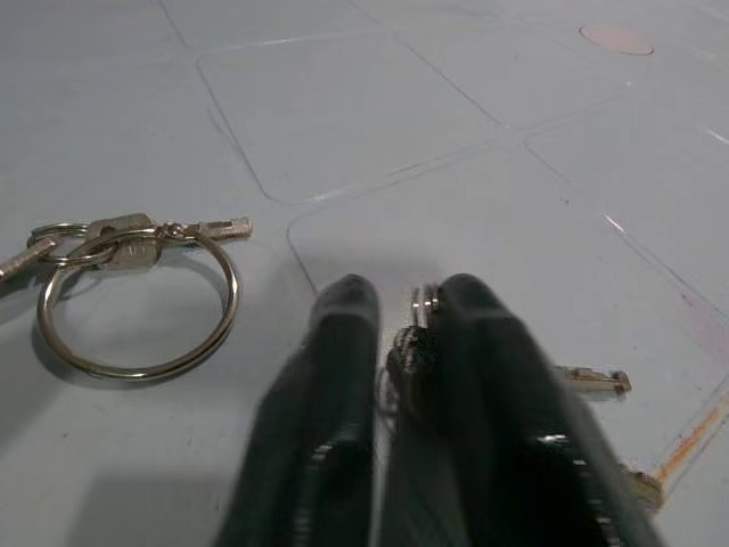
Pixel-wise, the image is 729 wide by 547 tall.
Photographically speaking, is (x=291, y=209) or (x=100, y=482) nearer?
(x=100, y=482)

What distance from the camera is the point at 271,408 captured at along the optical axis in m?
0.07

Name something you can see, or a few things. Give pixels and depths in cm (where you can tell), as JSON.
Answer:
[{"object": "small key", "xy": [592, 380], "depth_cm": 10.5}, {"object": "ring", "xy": [136, 296]}]

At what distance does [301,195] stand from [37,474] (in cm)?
9.1

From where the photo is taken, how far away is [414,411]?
96mm

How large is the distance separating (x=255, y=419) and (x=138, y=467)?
2.2 cm

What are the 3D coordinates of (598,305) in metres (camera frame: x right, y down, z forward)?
(0.063, 0.011, 0.124)

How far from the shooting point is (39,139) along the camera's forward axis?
0.14 metres

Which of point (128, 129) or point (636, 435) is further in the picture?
point (128, 129)

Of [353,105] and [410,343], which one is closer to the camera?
[410,343]

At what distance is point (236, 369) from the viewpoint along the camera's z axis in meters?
0.10

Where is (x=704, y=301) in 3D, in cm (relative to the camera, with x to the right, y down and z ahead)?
(9.7, 1.0, 13.0)

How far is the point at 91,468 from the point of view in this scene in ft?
0.27

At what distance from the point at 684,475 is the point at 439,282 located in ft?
0.22

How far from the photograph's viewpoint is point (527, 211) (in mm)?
149

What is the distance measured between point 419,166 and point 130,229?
0.09 m

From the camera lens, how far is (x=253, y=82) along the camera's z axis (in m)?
0.18

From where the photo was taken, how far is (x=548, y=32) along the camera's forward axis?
0.28 metres
